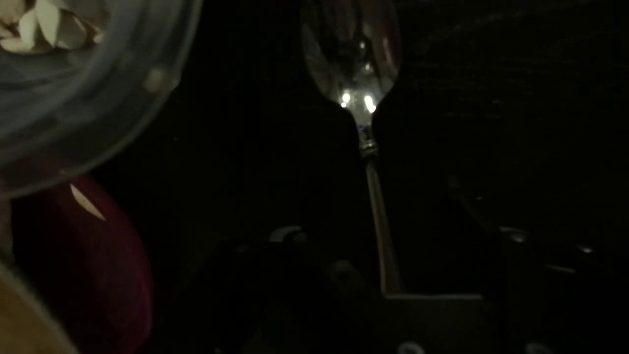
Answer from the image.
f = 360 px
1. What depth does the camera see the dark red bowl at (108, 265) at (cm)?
The dark red bowl at (108, 265) sits about 18.8 centimeters away.
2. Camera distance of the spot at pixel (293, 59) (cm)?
I'd say 14.6 centimeters.
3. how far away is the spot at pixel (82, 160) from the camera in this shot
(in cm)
The camera is 8.4 centimeters from the spot at pixel (82, 160).
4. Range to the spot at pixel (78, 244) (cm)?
It's 18.4 centimeters away.
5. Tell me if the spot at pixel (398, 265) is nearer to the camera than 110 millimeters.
no
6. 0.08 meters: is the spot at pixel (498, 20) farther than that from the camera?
yes
